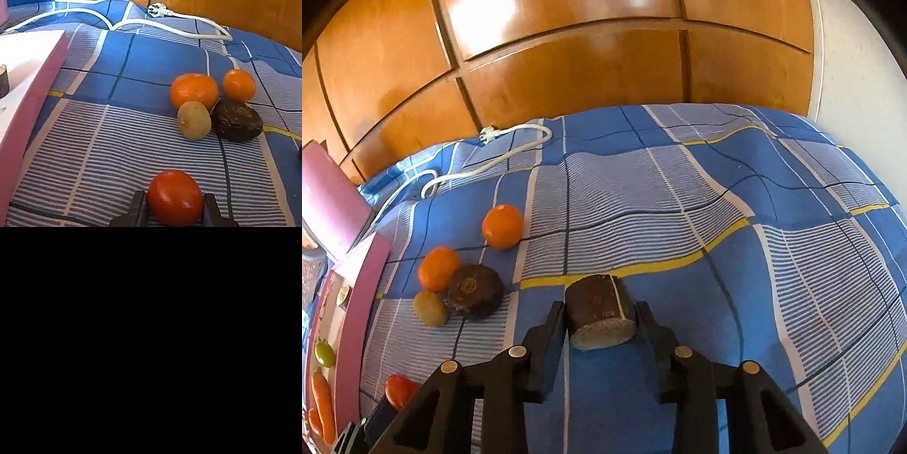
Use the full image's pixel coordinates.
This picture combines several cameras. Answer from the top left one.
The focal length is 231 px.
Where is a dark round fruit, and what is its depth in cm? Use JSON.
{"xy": [237, 120], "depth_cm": 17.7}
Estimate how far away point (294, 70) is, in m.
0.352
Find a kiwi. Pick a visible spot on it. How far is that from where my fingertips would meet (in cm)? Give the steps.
Where the fingertips would meet: at (172, 198), depth ≈ 13.1 cm
Kiwi: at (194, 120), depth ≈ 16.5 cm
Forward = object depth - fingertip depth = 16.5 - 13.1 = 3.4 cm
Right of the fingertips ≈ 1.5 cm
Down from the fingertips ≈ -4.7 cm
Total distance = √(forward² + right² + down²) = √(3.4² + 1.5² + (-4.7)²) = 6.0 cm
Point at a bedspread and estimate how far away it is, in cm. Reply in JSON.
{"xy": [108, 148], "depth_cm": 15.2}
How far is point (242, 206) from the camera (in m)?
0.138
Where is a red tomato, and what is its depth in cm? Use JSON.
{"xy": [175, 197], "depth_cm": 10.8}
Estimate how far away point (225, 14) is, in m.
0.433
